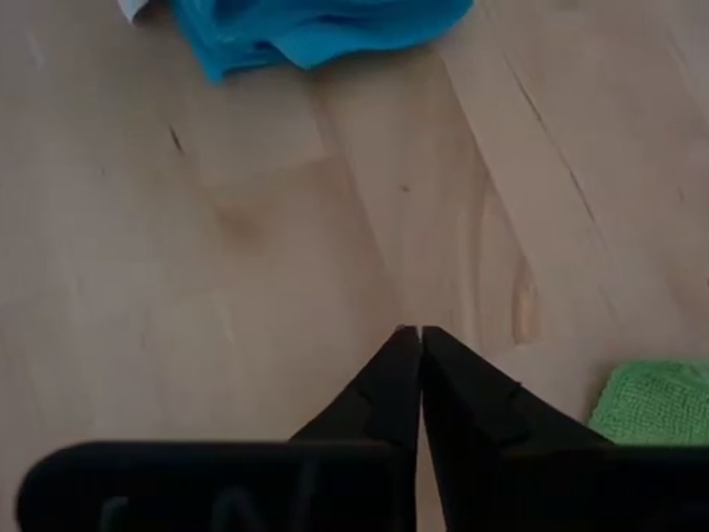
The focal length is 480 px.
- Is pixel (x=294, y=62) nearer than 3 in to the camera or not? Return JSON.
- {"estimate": false}
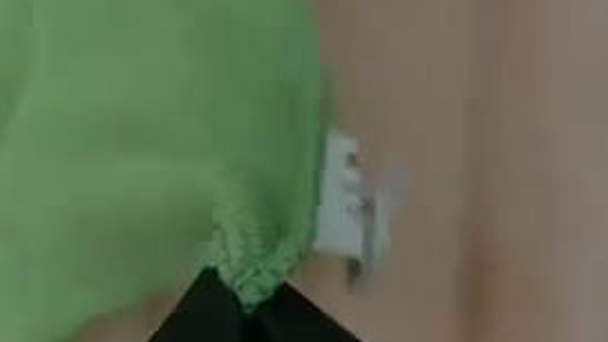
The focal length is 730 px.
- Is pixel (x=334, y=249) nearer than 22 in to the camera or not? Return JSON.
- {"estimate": true}
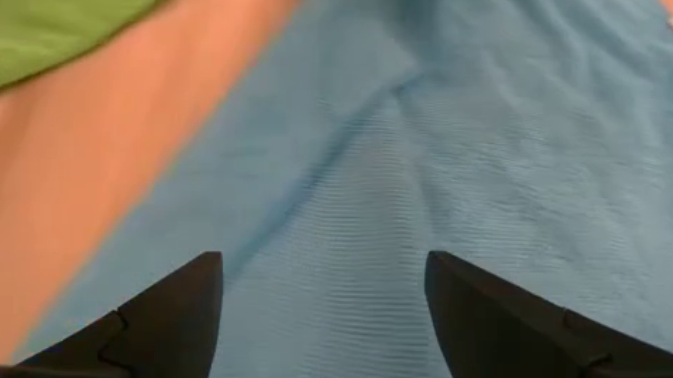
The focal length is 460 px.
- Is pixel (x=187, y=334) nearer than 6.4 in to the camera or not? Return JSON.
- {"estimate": true}
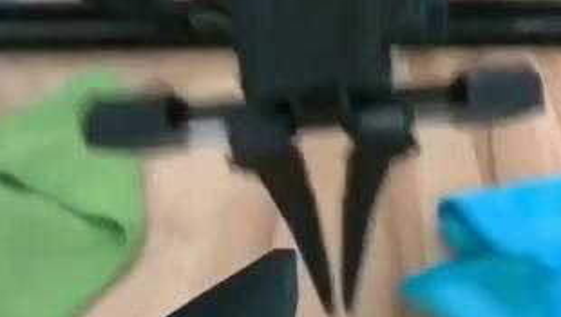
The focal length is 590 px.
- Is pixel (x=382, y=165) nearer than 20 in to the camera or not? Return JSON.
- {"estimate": true}
